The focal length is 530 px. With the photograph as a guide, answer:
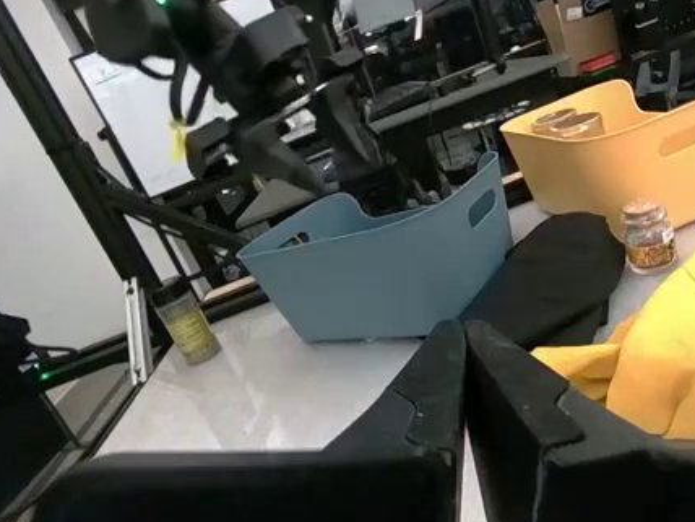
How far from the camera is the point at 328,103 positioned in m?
0.473

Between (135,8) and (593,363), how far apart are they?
0.396 metres

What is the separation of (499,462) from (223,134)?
39.7 centimetres

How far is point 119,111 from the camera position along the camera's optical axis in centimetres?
332.9

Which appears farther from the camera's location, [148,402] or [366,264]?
[148,402]

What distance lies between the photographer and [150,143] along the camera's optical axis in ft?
11.103

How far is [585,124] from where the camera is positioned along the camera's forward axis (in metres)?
0.543

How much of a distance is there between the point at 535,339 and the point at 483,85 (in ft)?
2.687

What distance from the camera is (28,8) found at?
3.136m

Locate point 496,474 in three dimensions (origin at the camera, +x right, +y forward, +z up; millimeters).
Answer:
(22, 77, -32)

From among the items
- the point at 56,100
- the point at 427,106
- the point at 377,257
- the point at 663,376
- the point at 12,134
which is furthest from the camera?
the point at 12,134

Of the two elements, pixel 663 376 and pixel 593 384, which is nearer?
pixel 663 376

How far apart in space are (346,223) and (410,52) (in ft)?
3.391

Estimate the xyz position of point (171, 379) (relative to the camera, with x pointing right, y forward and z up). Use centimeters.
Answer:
(-21.0, 67.5, -14.4)

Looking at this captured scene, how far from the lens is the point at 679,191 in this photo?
460 millimetres

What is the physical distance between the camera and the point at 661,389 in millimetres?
262

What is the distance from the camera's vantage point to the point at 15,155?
9.311 ft

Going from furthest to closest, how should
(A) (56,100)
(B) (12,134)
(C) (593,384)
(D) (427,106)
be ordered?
(B) (12,134)
(D) (427,106)
(A) (56,100)
(C) (593,384)

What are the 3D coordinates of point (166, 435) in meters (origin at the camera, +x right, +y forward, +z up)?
(-0.174, 0.545, -0.170)

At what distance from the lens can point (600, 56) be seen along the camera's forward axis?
2170mm

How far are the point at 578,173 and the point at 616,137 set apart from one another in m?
0.053

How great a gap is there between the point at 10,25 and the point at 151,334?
0.428 metres

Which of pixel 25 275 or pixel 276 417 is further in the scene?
pixel 25 275
